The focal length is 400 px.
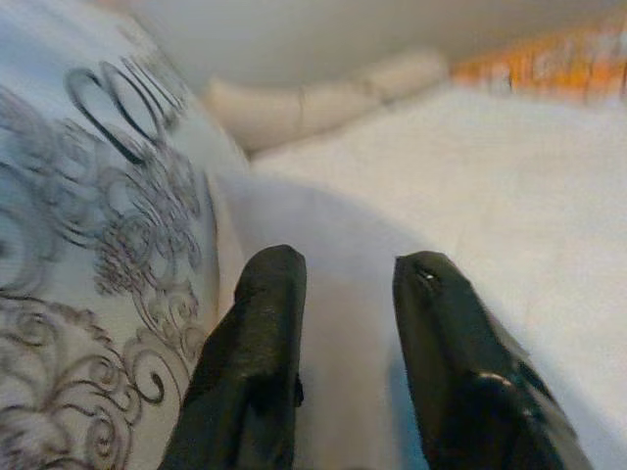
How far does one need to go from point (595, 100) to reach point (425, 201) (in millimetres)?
506

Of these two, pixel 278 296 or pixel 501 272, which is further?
pixel 501 272

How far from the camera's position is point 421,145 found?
856 millimetres

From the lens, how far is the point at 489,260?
1.604 feet

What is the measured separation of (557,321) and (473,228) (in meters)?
0.196

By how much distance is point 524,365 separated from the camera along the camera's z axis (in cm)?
6.6

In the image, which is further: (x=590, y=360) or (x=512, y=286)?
(x=512, y=286)

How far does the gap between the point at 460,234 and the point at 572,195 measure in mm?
179

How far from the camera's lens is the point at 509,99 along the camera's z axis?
93.2 centimetres

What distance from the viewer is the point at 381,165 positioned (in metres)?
0.827

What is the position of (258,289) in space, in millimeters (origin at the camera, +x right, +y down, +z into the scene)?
(-11, 10, 76)

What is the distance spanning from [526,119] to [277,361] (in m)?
0.945

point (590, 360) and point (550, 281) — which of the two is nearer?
point (590, 360)

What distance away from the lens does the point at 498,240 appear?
520mm

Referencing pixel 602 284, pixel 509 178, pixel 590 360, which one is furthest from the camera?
pixel 509 178

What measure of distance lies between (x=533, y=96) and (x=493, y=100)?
0.085 m

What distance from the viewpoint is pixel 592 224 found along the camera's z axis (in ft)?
1.653

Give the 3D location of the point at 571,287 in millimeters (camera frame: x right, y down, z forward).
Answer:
(270, 53, 421)

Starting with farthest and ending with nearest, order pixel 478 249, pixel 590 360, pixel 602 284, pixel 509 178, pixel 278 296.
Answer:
pixel 509 178
pixel 478 249
pixel 602 284
pixel 590 360
pixel 278 296

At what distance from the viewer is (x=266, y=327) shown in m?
0.067

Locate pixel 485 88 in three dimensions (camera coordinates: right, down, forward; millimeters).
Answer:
(429, -377, 1008)

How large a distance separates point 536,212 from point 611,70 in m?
0.626

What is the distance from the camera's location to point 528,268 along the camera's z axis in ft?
1.509
